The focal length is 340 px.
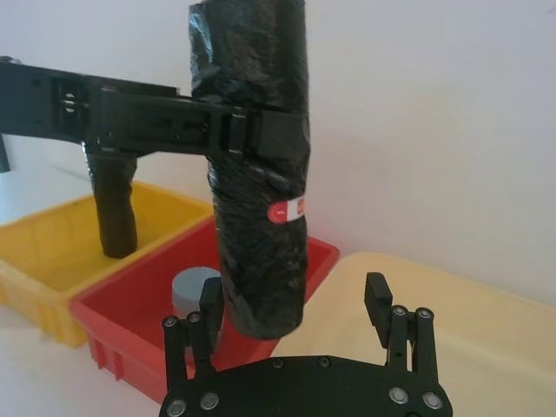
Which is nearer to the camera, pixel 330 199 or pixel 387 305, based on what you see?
pixel 387 305

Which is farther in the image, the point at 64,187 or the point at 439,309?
the point at 64,187

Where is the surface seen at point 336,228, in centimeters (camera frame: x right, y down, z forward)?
(8.5, 3.1, 50.9)

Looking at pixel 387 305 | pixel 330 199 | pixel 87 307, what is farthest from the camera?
pixel 330 199

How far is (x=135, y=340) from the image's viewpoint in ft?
0.87

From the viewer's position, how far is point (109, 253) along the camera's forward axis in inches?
18.29

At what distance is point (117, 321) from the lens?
354mm

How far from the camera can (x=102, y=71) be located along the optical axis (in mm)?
595

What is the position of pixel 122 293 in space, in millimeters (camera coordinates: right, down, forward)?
(-163, 88, 351)

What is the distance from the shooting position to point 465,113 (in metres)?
0.39

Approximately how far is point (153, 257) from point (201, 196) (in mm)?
219

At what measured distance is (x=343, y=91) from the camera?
435 mm

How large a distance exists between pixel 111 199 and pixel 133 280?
12.3 centimetres

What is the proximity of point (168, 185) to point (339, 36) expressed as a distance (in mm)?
375

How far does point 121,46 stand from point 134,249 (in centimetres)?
34.1

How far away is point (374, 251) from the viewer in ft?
1.62

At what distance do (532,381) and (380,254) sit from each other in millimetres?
196

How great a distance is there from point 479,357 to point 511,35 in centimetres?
34.3

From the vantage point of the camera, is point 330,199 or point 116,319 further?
point 330,199

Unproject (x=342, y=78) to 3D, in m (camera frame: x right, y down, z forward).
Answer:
(0.080, -0.164, 0.430)

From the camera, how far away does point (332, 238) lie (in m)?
0.52

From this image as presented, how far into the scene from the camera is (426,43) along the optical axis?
38.0cm

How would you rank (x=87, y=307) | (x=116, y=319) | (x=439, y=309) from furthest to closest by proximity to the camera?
(x=439, y=309)
(x=116, y=319)
(x=87, y=307)
